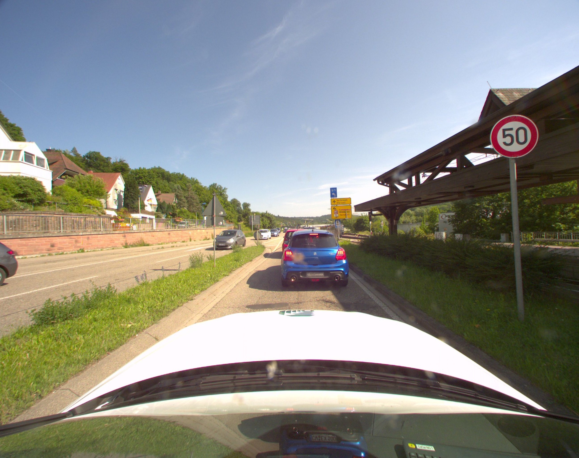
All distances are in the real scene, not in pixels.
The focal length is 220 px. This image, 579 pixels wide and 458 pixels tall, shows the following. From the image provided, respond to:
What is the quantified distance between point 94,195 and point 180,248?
18.6 meters

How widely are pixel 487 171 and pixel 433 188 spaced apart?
6.27 ft

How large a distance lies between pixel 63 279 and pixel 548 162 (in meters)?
13.2

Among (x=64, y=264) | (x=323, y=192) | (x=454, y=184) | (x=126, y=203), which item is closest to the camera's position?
(x=454, y=184)

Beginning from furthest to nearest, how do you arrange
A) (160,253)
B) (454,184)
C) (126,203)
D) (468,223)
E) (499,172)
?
(126,203)
(468,223)
(160,253)
(454,184)
(499,172)

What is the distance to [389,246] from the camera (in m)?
8.69

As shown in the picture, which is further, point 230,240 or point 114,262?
point 230,240

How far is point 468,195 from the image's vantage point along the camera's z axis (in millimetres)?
9027

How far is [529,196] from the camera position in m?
23.5

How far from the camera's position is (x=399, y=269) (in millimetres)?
6142

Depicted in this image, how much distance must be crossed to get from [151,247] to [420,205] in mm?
19240

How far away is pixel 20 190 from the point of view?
16652 millimetres

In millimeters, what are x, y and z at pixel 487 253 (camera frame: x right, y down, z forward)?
(4018, 523, 4481)

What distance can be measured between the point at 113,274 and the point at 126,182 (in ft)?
186

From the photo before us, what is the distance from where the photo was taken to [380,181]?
1304 cm

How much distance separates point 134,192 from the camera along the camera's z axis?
5171 cm

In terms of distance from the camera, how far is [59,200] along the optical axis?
19846 mm

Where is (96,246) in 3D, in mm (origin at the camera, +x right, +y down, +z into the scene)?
(-13792, 1292, 15185)

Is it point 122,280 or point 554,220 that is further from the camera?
point 554,220

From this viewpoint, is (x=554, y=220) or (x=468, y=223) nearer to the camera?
(x=554, y=220)

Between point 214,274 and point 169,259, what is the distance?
6407 millimetres

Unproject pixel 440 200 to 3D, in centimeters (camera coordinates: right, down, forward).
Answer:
(703, -127, 1036)

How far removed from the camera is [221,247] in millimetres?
15979
